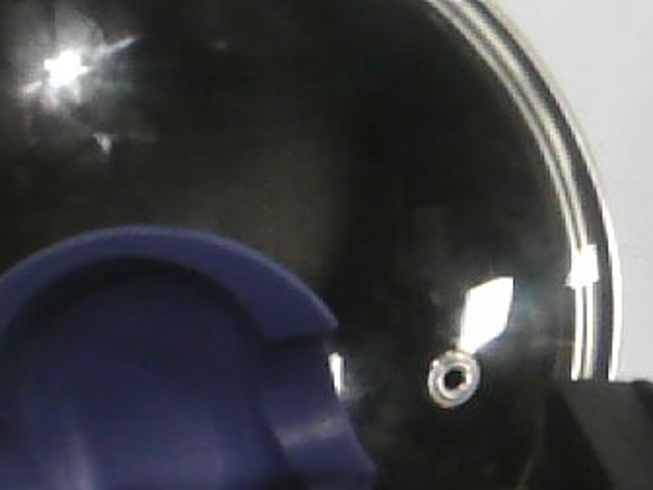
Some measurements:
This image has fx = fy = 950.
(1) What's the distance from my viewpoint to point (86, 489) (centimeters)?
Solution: About 12.6 cm from the camera.
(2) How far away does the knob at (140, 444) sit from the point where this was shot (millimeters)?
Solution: Maybe 127 mm.
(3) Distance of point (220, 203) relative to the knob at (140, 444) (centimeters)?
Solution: Close to 12.5 cm.
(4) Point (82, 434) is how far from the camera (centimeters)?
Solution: 12.6 cm from the camera.
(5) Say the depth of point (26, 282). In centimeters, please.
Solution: Maybe 11.8 cm.
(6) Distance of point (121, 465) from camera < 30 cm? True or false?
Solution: True.
